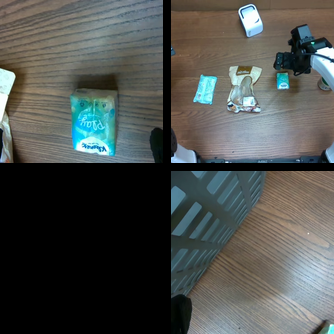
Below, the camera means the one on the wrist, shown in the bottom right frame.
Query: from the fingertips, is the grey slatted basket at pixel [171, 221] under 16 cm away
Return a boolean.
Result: True
